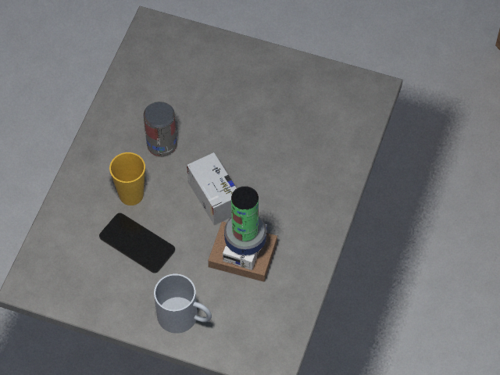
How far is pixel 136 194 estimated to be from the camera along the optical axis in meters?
2.95

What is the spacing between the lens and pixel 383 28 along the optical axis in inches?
157.44

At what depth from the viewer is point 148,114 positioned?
296.3cm

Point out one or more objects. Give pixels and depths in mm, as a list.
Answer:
- can (160, 129): 2956 mm

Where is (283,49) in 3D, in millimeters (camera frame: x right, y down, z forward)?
(77, -312, 3200)

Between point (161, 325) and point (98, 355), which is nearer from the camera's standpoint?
point (161, 325)

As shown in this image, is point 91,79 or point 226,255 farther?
point 91,79

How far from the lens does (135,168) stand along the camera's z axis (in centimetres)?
296.1

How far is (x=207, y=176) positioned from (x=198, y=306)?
0.31 meters

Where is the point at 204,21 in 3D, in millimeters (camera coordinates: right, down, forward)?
(-130, -472, 4013)

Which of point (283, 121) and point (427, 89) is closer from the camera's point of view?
point (283, 121)

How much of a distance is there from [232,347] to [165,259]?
0.24 metres

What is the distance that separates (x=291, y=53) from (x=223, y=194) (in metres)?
0.44

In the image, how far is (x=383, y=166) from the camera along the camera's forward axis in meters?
3.76

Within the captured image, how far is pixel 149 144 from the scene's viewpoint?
3025mm

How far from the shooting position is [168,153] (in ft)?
9.99

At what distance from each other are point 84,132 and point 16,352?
0.70 meters

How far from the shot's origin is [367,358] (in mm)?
3478
